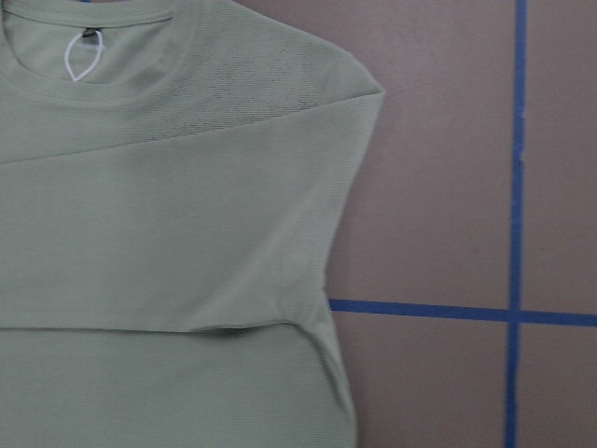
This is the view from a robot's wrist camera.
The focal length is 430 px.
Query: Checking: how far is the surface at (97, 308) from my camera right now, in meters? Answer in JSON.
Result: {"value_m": 0.364}
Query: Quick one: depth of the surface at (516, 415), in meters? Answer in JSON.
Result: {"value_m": 0.348}
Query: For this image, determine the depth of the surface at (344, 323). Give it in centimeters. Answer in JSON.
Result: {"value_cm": 36.1}
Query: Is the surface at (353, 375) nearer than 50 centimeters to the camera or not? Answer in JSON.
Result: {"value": true}
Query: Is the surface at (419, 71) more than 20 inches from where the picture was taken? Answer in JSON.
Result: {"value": false}
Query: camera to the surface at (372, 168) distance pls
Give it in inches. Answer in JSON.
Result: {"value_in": 14.8}
